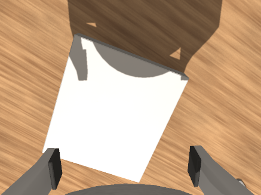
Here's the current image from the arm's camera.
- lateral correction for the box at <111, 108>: 1.2 cm left.
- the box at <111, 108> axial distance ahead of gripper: 8.4 cm.
